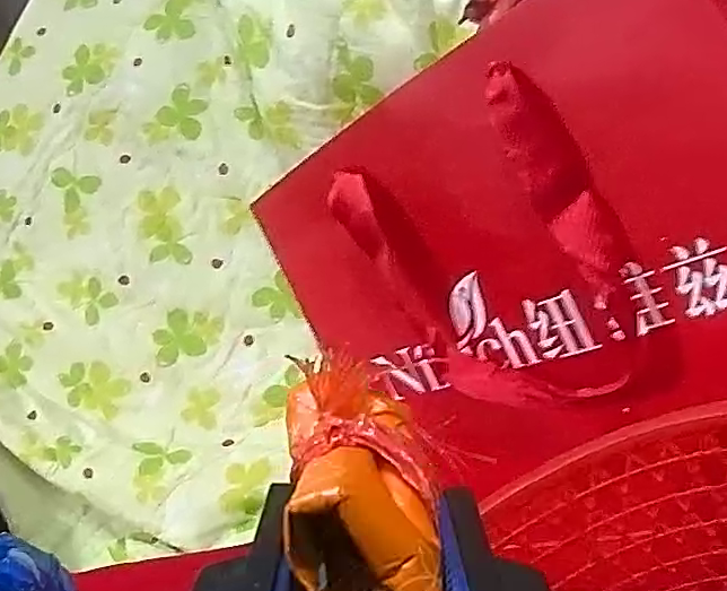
Question: What's the range from the camera to the orange wrapper @ [365, 570], in inches? Answer in a sentence.
Answer: In camera coordinates, the orange wrapper @ [365, 570] has a depth of 4.1 inches.

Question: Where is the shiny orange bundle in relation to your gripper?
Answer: Between the gripper's jaws

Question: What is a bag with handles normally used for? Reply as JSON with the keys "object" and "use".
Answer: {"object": "bag with handles", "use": "carrying shopping or gifts"}

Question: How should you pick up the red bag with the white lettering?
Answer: Lift it gently by both ribbon handles so that it stays balanced and does not tear.

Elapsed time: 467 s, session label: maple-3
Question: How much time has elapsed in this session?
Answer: The elapsed time is 467 s.

